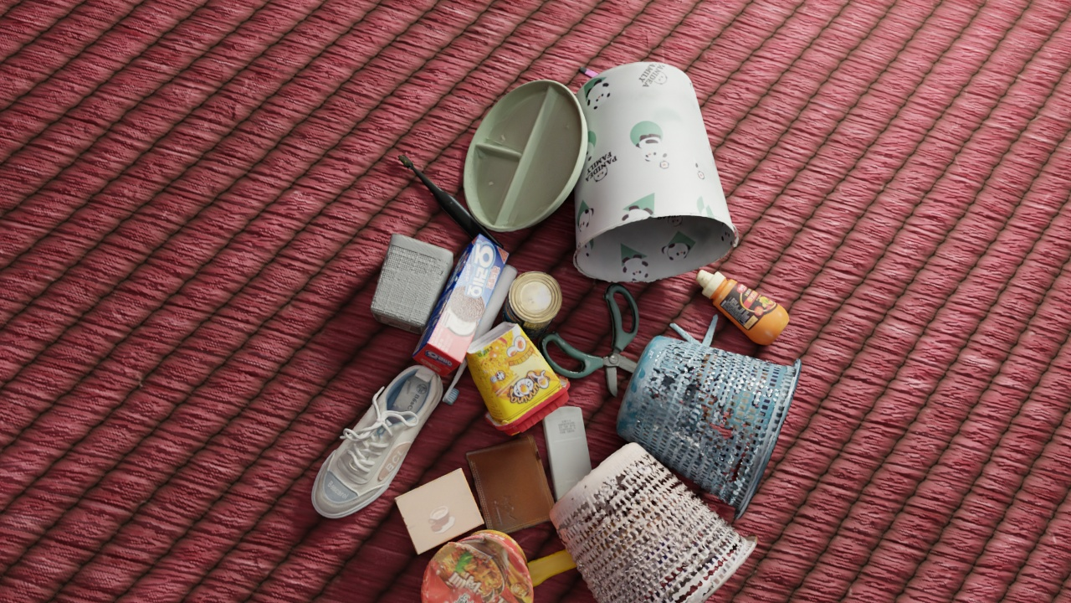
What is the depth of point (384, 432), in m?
0.982
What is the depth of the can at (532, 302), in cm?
108.7
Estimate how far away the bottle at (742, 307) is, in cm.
115.7
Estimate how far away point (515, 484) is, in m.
1.046
